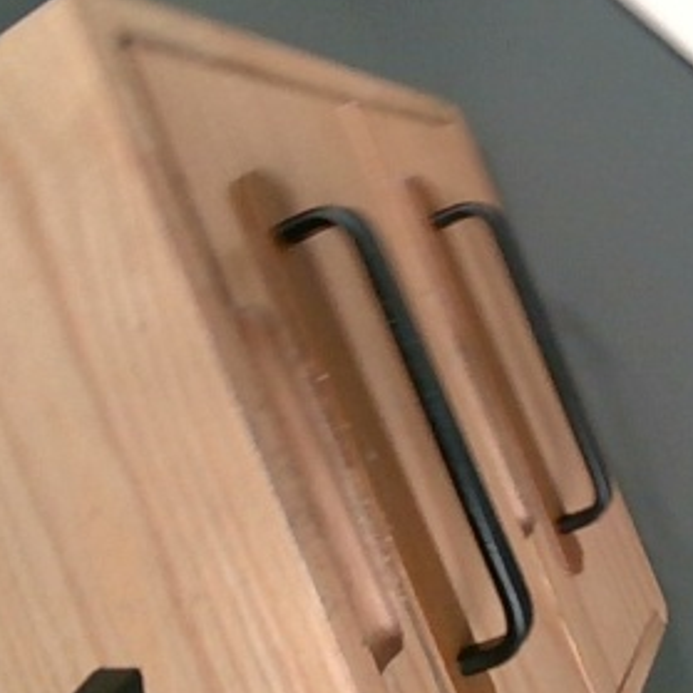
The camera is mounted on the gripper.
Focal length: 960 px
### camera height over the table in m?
0.566

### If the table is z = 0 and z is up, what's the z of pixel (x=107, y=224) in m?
0.339

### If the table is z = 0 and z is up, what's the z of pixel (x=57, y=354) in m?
0.339

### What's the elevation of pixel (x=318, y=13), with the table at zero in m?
0.000

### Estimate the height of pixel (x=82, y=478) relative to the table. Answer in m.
0.340

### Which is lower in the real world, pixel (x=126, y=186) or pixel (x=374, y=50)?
pixel (x=374, y=50)

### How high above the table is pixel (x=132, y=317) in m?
0.339

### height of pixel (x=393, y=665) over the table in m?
0.318

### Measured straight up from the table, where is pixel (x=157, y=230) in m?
0.339

